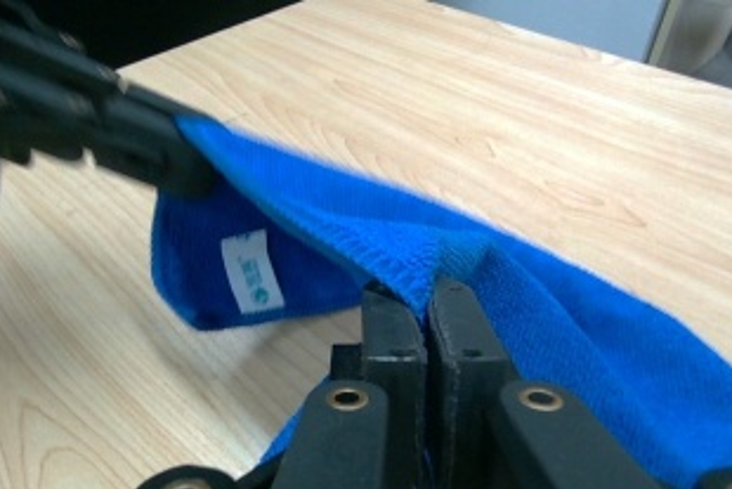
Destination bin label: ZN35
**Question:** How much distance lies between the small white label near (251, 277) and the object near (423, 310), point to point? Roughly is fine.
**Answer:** Around 13 cm

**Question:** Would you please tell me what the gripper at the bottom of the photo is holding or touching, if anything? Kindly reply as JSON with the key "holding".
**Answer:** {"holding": "blue cloth"}

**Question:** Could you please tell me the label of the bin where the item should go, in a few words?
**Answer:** ZN35

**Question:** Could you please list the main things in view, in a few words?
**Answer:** Cloth with a tag, wooden-looking table, two black grippers

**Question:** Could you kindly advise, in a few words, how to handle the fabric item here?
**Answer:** Pinch its edges and move gently

